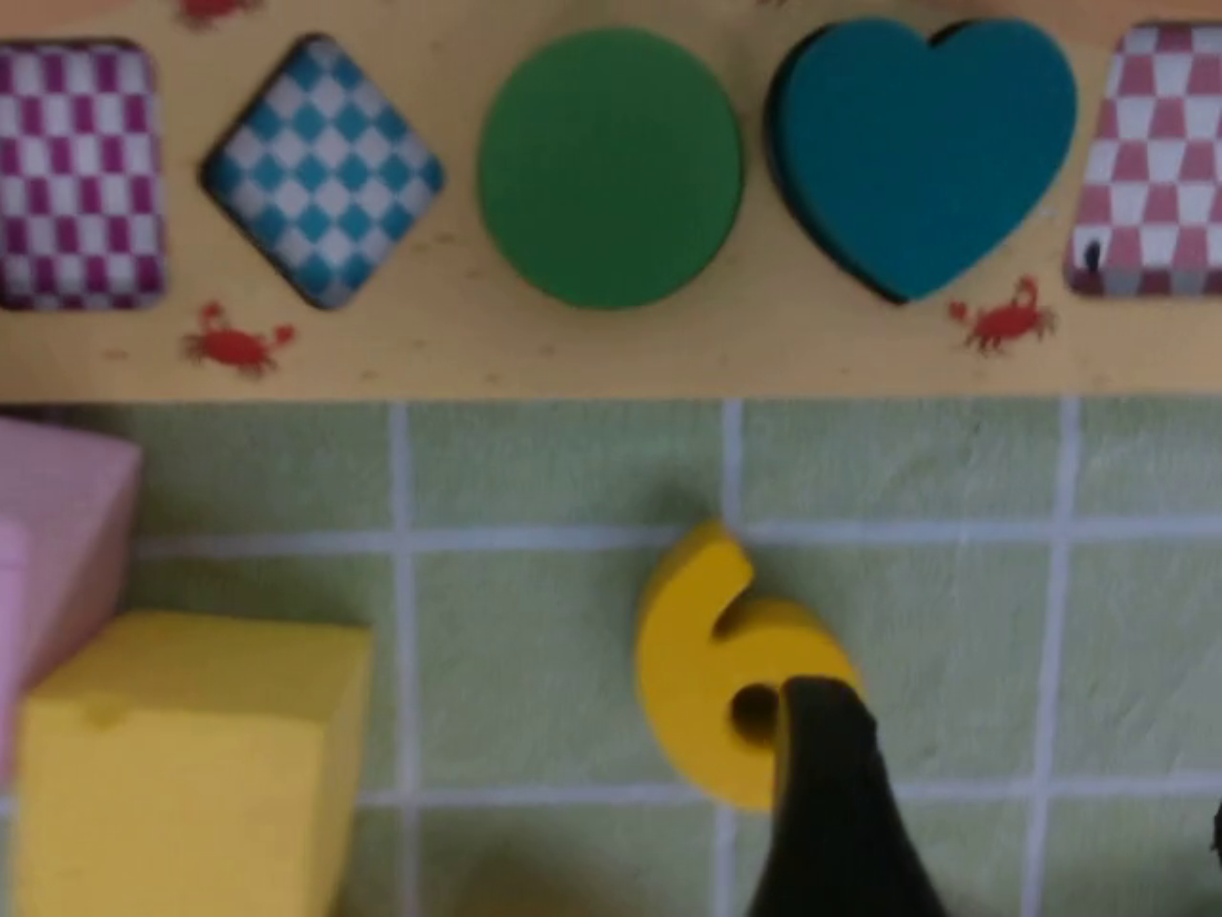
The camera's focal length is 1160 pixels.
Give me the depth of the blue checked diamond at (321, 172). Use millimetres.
The blue checked diamond at (321, 172) sits about 162 millimetres away.

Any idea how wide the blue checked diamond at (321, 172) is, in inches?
My estimate is 1.0 inches.

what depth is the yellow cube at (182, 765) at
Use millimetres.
138 millimetres from the camera.

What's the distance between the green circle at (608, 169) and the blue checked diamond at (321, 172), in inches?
1.6 inches or so.

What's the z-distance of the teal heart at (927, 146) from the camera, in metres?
Estimated at 0.154 metres.

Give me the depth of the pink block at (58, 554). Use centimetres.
Approximately 14.1 centimetres.

